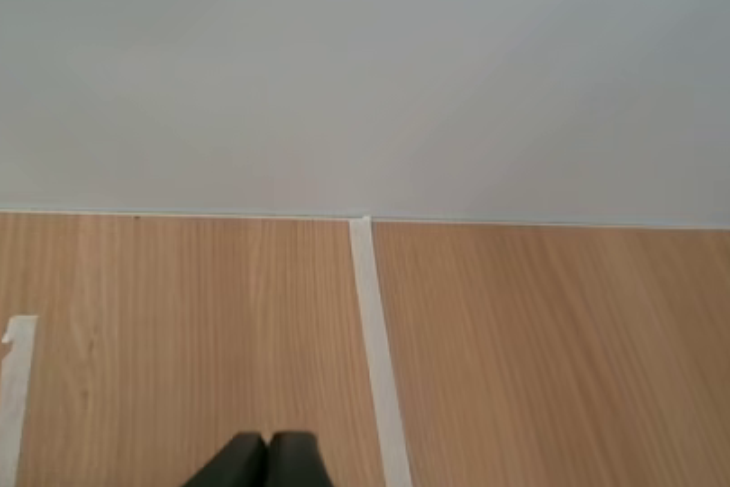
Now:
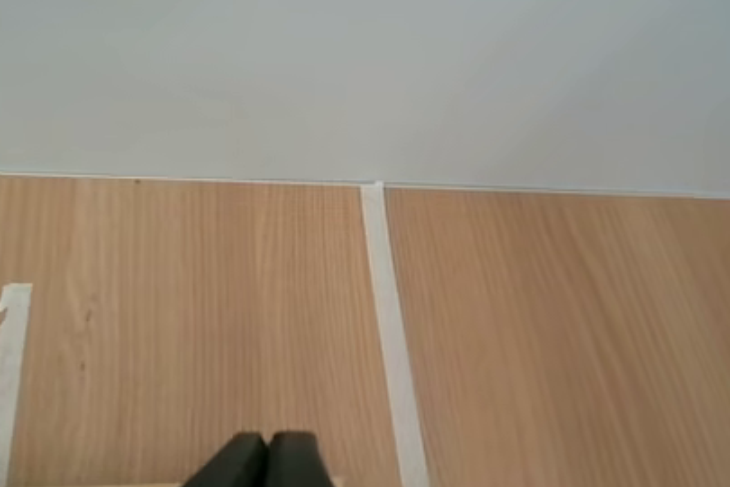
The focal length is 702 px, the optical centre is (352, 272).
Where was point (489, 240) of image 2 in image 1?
[472, 271]
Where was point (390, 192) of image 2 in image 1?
[377, 225]
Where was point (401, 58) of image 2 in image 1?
[384, 102]
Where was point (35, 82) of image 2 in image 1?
[42, 126]
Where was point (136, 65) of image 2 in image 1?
[137, 111]
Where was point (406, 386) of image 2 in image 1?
[393, 411]
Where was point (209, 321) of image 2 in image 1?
[205, 350]
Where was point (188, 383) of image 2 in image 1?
[185, 409]
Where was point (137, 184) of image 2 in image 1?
[137, 220]
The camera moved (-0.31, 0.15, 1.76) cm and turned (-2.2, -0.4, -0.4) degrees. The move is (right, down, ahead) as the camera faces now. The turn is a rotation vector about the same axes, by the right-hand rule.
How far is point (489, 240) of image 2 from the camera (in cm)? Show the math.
In image 1: (472, 271)
Lens distortion: small
With the camera's turn undone = (472, 271) rotated by (2.2, 0.4, 0.4) degrees = (477, 245)
Shift in x = 477 - 489 = -12 px
Pixels from centre = 477 - 352 = 125 px
Depth = (focal length · move right - pixels from centre · move ahead) / shift = (702 · (-0.31) - 125 · 1.76) / (-12) = (-217.62 - 220) / (-12) = -437.62 / (-12) = 36.5 cm
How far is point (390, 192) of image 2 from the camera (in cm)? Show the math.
In image 1: (377, 225)
Lens distortion: small
With the camera's turn undone = (377, 225) rotated by (2.2, 0.4, 0.4) degrees = (382, 198)
Shift in x = 382 - 390 = -8 px, too small to triangulate
Depth by eye ≈ 36.4 cm
